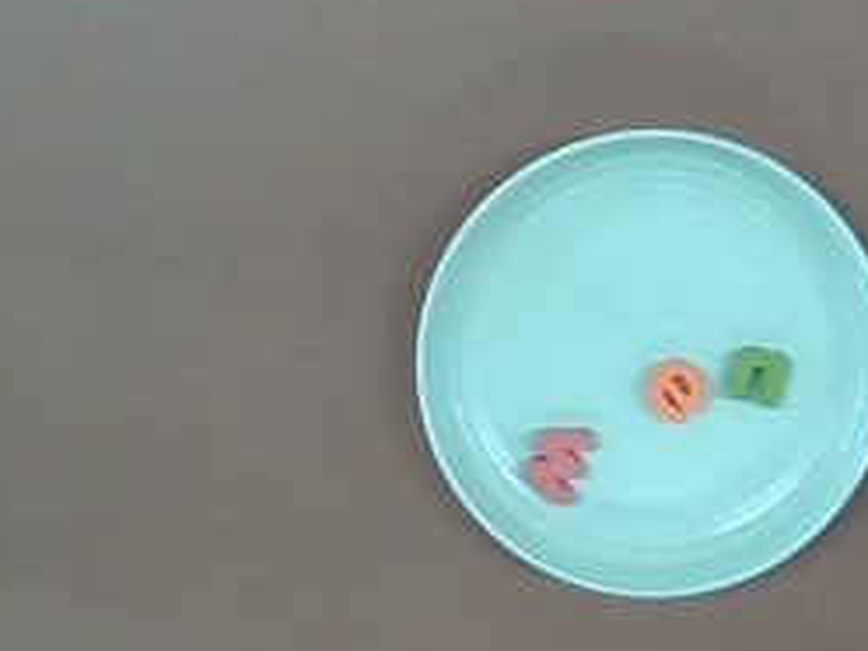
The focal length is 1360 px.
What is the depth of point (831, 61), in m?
0.555
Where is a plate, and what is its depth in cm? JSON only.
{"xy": [642, 250], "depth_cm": 57.1}
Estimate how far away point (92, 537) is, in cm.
61.7
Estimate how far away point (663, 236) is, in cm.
56.9
